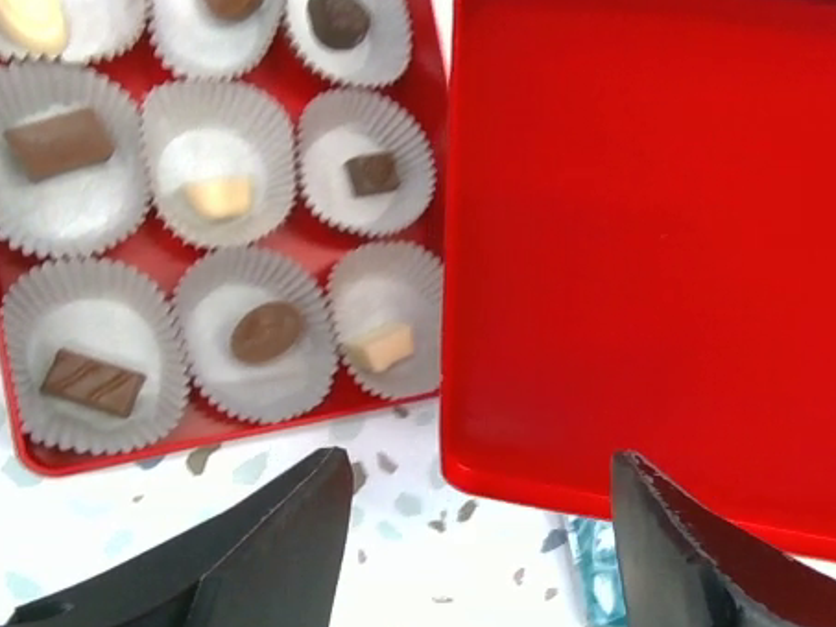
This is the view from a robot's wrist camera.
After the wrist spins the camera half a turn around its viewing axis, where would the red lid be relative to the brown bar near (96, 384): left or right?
Left

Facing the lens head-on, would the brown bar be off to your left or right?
Right

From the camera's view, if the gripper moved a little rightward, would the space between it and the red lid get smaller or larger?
Smaller

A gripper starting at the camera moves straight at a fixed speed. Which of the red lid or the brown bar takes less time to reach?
The red lid

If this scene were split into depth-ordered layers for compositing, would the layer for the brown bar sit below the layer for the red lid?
Yes

